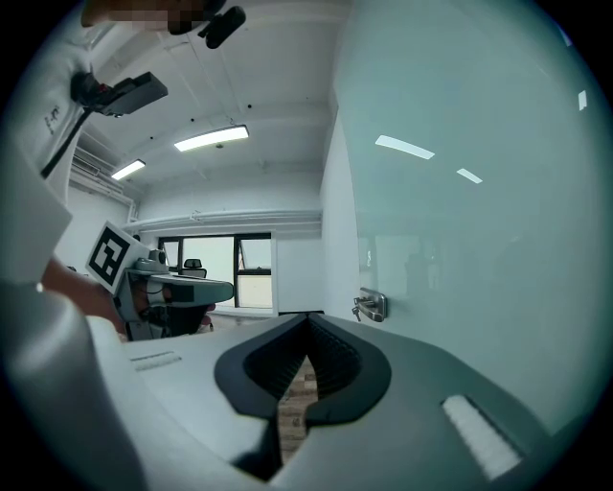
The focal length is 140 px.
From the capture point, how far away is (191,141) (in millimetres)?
1440

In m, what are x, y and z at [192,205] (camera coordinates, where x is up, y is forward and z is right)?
(0.900, 2.824, -2.763)

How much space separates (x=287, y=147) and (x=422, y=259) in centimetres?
292.4

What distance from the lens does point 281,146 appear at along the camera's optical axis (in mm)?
2391

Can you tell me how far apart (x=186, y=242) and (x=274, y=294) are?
2736 mm

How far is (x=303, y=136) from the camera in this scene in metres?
2.18

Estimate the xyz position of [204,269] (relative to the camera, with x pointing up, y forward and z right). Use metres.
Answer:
(-0.493, 2.357, -1.960)

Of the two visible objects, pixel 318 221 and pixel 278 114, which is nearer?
pixel 278 114

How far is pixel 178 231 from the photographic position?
2973 mm

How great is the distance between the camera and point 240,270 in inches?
120.06

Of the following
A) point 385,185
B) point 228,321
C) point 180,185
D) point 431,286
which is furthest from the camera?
point 180,185

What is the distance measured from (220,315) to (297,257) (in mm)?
2096

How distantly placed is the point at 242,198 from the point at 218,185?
0.75m

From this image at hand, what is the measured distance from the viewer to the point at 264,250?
121.27 inches

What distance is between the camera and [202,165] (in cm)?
259.8

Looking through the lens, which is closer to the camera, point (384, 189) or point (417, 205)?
point (417, 205)

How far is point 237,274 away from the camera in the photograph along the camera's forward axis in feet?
9.93

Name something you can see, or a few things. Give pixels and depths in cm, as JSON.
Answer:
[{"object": "handle", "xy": [371, 306], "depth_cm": 42.0}]
